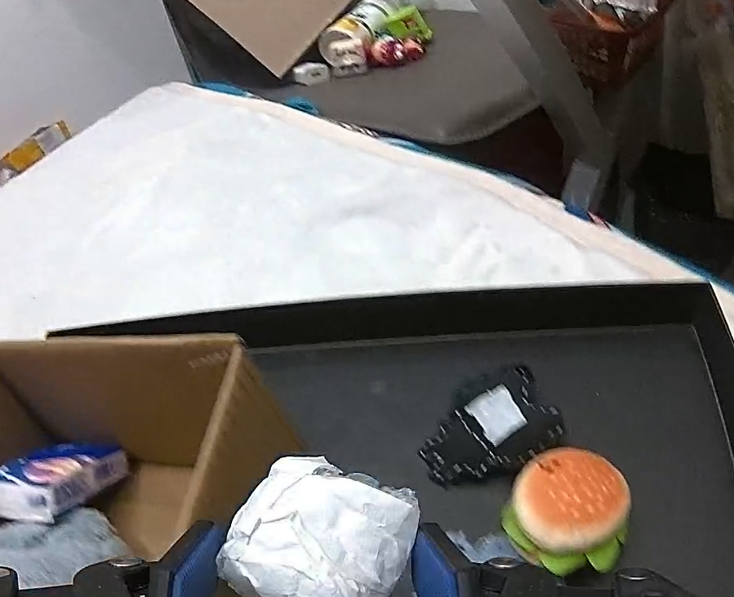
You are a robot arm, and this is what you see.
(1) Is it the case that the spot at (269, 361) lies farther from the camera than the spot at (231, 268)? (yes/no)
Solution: No.
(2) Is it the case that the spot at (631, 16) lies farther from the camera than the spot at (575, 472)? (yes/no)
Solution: Yes.
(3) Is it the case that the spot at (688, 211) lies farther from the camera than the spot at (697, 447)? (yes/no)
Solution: Yes.
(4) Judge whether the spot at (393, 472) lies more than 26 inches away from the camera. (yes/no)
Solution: No.
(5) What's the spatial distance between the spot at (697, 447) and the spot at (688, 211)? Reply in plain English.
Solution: It comes to 20.1 inches.
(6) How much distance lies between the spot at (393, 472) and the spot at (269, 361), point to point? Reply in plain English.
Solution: Approximately 4.3 inches.
